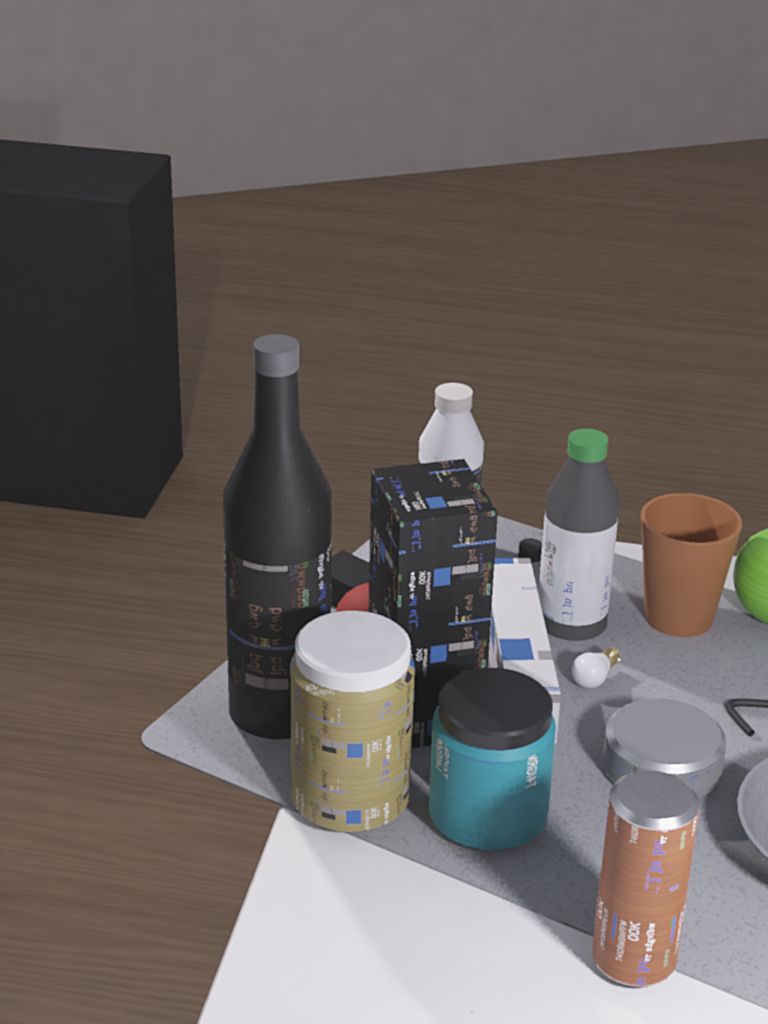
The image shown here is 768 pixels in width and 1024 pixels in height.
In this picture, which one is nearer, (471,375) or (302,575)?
(302,575)

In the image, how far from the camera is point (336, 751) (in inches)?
46.87

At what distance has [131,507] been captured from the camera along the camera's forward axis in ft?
9.150

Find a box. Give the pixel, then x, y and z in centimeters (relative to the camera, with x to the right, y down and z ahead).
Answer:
[433,572], at (3.4, 4.2, 123.7)

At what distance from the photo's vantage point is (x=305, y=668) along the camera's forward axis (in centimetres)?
117.8

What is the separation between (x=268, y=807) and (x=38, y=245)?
0.908 meters

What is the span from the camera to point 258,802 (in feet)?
7.300

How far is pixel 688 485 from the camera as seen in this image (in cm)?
292.7

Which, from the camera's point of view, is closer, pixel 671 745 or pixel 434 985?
pixel 434 985

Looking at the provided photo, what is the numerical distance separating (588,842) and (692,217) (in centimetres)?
290.2

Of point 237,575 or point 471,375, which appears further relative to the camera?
point 471,375

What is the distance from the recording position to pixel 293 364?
47.03 inches

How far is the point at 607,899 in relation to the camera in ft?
3.580

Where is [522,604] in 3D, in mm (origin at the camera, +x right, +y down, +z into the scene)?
(107, 72, 1394)

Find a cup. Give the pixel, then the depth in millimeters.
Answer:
[686, 567], 1399 millimeters

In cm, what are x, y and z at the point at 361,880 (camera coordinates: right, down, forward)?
(-1.5, 24.4, 119.5)

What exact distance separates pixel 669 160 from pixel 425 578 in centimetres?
320.9

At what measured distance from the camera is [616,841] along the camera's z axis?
3.496ft

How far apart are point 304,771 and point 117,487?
161.4 cm
